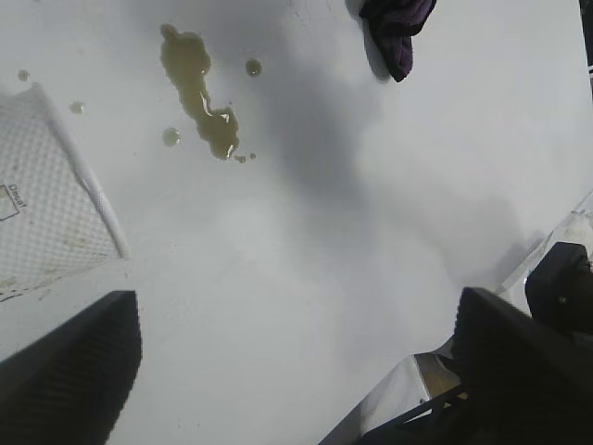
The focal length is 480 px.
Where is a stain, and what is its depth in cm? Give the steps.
Position in the image: (186, 60)
Opposite edges: (171, 25), (227, 158)
Size in pixels = sqrt((227 - 171)^2 + (158 - 25)^2) = 144 px
Real size: about 8.3 cm
Depth = focal length * real size / size in pixels = 480 * 8.3 / 144 = 27.7 cm
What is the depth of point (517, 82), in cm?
48.2
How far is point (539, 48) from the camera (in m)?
0.496
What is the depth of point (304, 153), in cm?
33.8
